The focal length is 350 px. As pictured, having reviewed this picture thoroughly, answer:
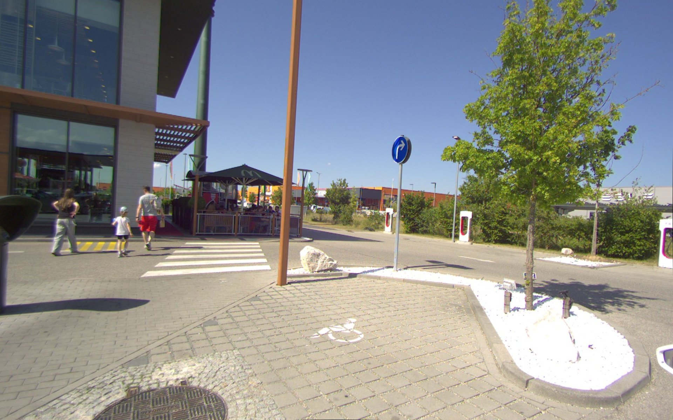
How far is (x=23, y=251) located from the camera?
8203 millimetres

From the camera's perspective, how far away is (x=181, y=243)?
11.2 m

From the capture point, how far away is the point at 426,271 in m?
7.80

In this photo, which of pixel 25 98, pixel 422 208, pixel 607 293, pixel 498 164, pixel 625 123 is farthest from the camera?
pixel 422 208

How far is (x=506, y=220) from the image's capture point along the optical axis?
20695mm

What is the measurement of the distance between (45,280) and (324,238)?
10.6 m

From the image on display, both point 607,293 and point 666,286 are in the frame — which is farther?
point 666,286

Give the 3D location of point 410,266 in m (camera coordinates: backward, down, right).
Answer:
(-8.18, 1.23, 1.70)

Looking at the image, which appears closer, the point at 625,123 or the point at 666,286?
the point at 666,286

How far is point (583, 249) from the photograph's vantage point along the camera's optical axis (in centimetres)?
1681

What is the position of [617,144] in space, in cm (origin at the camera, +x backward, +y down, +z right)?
(-1421, -271, 1147)

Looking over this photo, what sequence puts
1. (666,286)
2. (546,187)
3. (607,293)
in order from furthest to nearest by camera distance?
(666,286) → (607,293) → (546,187)

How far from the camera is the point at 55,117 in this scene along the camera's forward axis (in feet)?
36.6

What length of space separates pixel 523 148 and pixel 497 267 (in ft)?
17.7

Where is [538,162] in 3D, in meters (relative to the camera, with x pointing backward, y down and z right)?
(-4.64, -0.64, 2.68)

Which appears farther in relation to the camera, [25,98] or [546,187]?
[25,98]

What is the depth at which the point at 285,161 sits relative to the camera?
20.4 feet

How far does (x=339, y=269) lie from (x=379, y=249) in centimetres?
462

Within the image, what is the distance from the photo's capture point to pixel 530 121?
430 cm

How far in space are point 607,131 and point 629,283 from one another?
30.4 ft

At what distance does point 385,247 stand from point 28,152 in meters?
59.7

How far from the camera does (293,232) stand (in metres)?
16.5

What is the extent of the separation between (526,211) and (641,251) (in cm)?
1526
